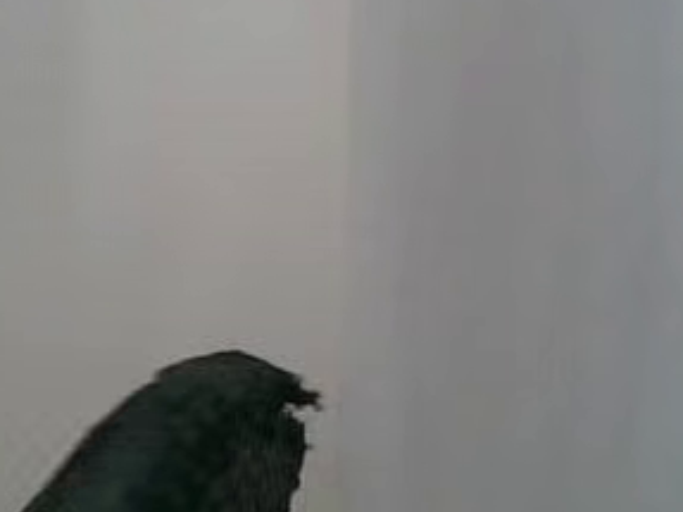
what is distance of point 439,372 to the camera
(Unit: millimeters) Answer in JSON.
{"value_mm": 63}
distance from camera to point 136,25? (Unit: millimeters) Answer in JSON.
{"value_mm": 397}
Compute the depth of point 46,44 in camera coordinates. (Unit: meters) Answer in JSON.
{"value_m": 0.40}
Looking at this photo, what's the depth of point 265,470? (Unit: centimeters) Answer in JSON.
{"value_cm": 9}
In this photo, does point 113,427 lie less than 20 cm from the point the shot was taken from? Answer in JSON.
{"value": true}
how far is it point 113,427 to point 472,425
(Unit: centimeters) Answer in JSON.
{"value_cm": 3}
